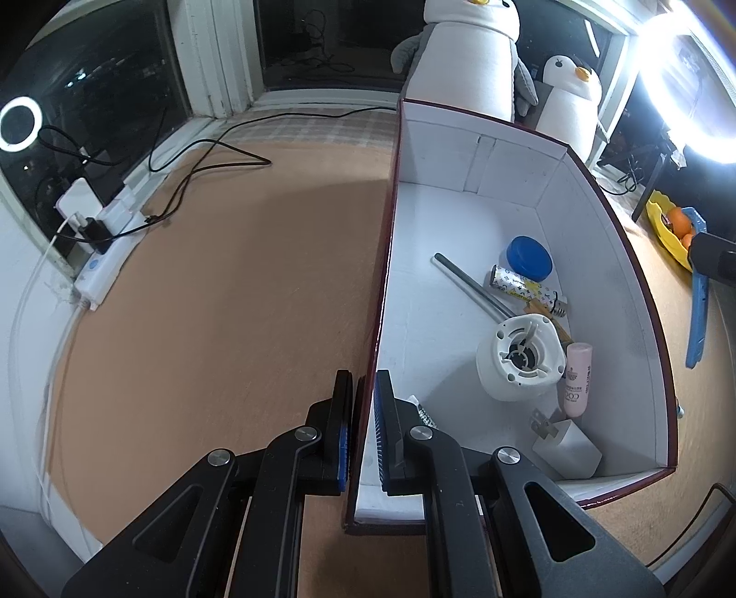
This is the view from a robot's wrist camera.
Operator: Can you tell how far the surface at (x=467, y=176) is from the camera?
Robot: approximately 28.2 centimetres
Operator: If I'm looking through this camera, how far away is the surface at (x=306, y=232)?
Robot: approximately 26.1 centimetres
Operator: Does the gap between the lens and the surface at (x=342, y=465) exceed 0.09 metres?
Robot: no
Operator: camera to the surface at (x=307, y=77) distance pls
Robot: approximately 42.8 centimetres
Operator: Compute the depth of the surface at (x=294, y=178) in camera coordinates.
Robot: approximately 30.6 centimetres
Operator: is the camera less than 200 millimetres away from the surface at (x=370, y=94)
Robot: no
